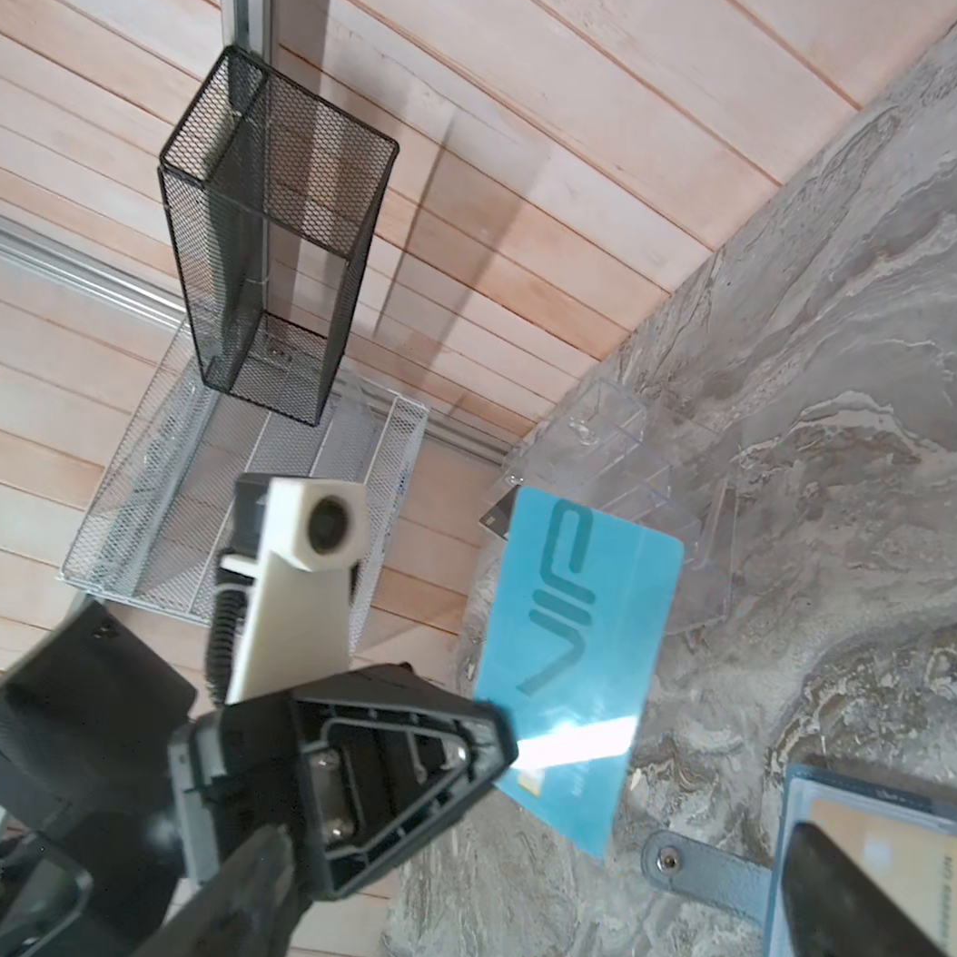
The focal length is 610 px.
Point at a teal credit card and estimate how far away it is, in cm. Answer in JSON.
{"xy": [588, 569], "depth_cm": 16.6}
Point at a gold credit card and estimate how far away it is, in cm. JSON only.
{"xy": [915, 860], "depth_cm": 18.8}
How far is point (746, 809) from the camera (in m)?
0.27
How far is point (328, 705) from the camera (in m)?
0.21
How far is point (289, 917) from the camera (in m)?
0.09
